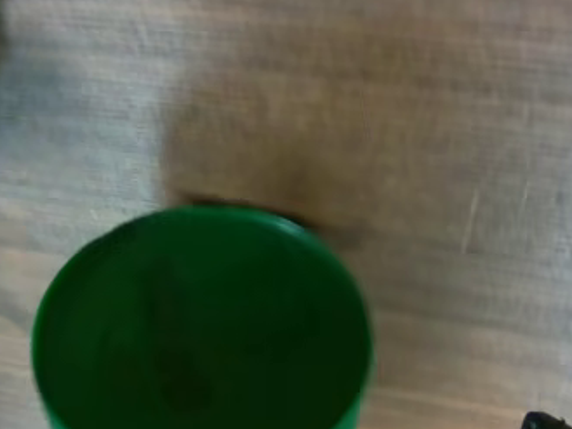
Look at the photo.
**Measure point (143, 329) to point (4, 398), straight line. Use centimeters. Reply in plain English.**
~16.5 cm

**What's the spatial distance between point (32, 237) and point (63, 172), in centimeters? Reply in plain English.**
Somewhere around 3.0 cm.

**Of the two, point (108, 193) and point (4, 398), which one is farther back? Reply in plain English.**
Point (4, 398) is farther.

